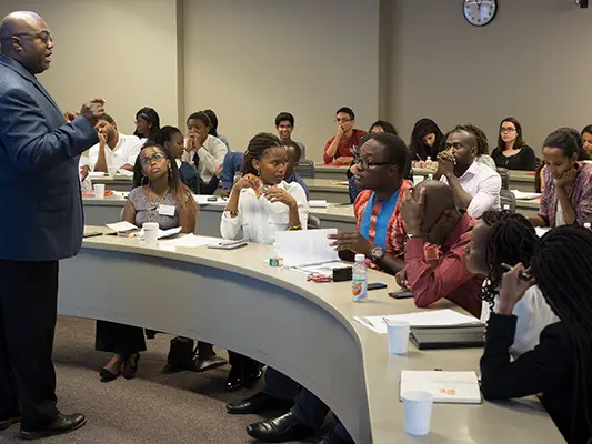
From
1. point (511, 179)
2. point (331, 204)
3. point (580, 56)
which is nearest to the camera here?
point (331, 204)

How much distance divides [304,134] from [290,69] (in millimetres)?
851

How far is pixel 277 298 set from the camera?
3.74 metres

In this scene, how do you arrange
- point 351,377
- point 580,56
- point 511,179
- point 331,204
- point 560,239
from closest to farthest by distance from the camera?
point 560,239
point 351,377
point 331,204
point 511,179
point 580,56

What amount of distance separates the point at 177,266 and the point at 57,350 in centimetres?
138

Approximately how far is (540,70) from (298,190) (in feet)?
21.5

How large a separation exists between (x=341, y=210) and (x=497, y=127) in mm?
4983

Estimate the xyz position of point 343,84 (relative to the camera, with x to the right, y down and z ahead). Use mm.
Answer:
(597, -1716, 11232)

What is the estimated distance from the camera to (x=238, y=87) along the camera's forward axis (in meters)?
11.6

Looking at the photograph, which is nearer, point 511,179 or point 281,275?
point 281,275

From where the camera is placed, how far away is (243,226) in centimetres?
470

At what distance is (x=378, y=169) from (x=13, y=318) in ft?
5.28

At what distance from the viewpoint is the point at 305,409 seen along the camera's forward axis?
12.0ft

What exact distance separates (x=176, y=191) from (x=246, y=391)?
1.25m

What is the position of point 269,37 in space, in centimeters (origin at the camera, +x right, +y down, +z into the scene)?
(-34, -236, 1146)

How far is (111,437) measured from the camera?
12.7ft

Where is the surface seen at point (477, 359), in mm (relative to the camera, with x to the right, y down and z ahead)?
(507, 384, 2515)

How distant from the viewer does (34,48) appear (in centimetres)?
356

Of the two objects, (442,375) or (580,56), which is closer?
(442,375)

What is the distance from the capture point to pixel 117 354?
15.7 feet

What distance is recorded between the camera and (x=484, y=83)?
10732 millimetres

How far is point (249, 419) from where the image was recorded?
13.3 feet

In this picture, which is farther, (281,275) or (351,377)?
(281,275)
